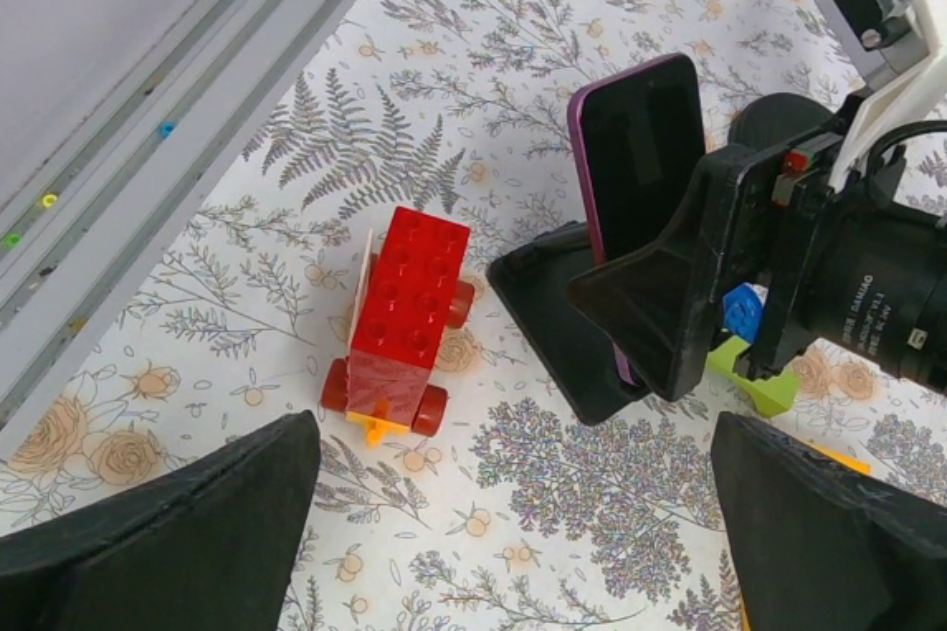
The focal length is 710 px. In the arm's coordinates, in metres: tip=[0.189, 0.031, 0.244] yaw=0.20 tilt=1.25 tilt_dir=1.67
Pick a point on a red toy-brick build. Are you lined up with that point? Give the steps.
Red toy-brick build: at (415, 293)
Going straight down, the gripper lands at: (386, 535)
Error right in the picture ~ -0.008 m (measured parallel to the ground, though from here the point appears right of the landing spot)
Error up in the picture ~ 0.079 m
Picture right, in the arm's axes = (cos(yaw), sin(yaw)) = (cos(0.20), sin(0.20)) = (0.980, 0.199)
Picture up, in the arm's axes = (-sin(yaw), cos(yaw)) = (-0.199, 0.980)
Move = error right * picture right + error up * picture up = -0.008 * (0.980, 0.199) + 0.079 * (-0.199, 0.980) = (-0.024, 0.076) m
Target = tip + move = (0.189, 0.031) + (-0.024, 0.076) = (0.165, 0.107) m
Distance to move = sqrt((-0.024)**2 + 0.076**2) = 0.080 m
Lined up (within 0.02 m)? 0.080 >= 0.02, so no
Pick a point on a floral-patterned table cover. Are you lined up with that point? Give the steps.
Floral-patterned table cover: at (513, 593)
Going straight down, the gripper lands at: (386, 535)
Error right in the picture ~ 0.067 m
Error up in the picture ~ -0.028 m
Picture right, in the arm's axes = (cos(yaw), sin(yaw)) = (cos(0.20), sin(0.20)) = (0.980, 0.199)
Picture up, in the arm's axes = (-sin(yaw), cos(yaw)) = (-0.199, 0.980)
Move = error right * picture right + error up * picture up = 0.067 * (0.980, 0.199) + (-0.028) * (-0.199, 0.980) = (0.071, -0.014) m
Target = tip + move = (0.189, 0.031) + (0.071, -0.014) = (0.260, 0.017) m
Distance to move = sqrt(0.071**2 + (-0.014)**2) = 0.072 m
Lined up (within 0.02 m)? 0.072 >= 0.02, so no
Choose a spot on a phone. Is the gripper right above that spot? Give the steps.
Phone: at (635, 111)
Going straight down, the gripper lands at: (386, 535)
Error right in the picture ~ 0.076 m
Error up in the picture ~ 0.162 m
Picture right, in the arm's axes = (cos(yaw), sin(yaw)) = (cos(0.20), sin(0.20)) = (0.980, 0.199)
Picture up, in the arm's axes = (-sin(yaw), cos(yaw)) = (-0.199, 0.980)
Move = error right * picture right + error up * picture up = 0.076 * (0.980, 0.199) + 0.162 * (-0.199, 0.980) = (0.042, 0.174) m
Target = tip + move = (0.189, 0.031) + (0.042, 0.174) = (0.231, 0.205) m
Distance to move = sqrt(0.042**2 + 0.174**2) = 0.179 m
Lined up (within 0.02 m)? 0.179 >= 0.02, so no
